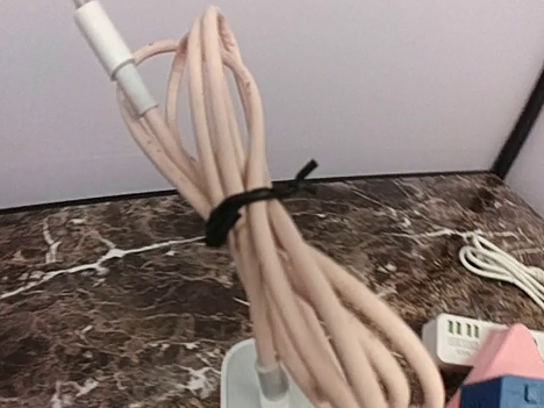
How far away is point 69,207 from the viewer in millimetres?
421

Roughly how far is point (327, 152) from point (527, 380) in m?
0.422

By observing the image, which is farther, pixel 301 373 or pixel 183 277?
pixel 183 277

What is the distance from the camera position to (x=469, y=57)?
22.78 inches

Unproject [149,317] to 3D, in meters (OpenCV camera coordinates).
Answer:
(-0.109, 0.100, 0.332)

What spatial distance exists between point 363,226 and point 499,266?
0.195 meters

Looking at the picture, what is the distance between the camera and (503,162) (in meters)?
0.798

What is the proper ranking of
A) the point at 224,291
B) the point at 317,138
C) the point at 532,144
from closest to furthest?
the point at 224,291 < the point at 317,138 < the point at 532,144

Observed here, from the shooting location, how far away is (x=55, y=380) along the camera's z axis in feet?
0.858

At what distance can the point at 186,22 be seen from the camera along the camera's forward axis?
388 millimetres

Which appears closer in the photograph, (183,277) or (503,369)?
(503,369)

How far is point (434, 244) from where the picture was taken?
50.7 centimetres

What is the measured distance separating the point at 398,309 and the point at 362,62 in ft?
1.059

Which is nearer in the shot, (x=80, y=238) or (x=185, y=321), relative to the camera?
(x=185, y=321)

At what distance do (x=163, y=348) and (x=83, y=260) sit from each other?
12.8cm

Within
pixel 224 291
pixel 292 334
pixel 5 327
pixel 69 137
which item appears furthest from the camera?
pixel 69 137

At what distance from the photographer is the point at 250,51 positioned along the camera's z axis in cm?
44.0

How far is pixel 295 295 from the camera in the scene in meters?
0.066

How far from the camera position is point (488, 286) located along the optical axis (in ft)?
1.511

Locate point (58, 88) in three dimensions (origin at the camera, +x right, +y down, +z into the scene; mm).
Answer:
(-224, -124, 369)

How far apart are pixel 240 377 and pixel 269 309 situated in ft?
0.098

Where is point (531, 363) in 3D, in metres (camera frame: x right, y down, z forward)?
(0.241, 0.144, 0.294)

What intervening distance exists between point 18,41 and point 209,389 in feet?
1.221
